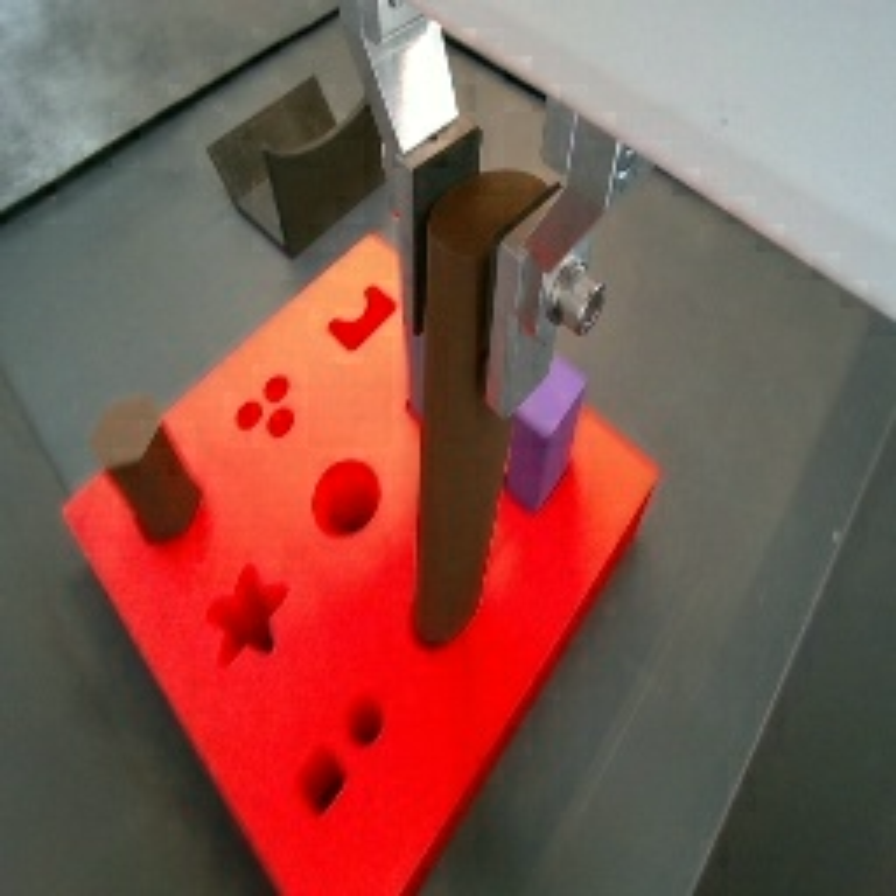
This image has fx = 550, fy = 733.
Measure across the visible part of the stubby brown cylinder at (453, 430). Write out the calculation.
Physical size ≈ 16.5 cm
Opposite edges: (423, 642), (491, 174)
Size in pixels = sqrt((491 - 423)^2 + (642 - 174)^2) = 473 px
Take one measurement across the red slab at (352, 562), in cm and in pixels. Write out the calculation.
Physical size ≈ 22.9 cm
Opposite edges: (186, 396), (513, 723)
Size in pixels = sqrt((513 - 186)^2 + (723 - 396)^2) = 462 px
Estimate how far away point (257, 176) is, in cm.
48.7
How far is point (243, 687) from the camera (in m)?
0.248
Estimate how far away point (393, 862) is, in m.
0.216
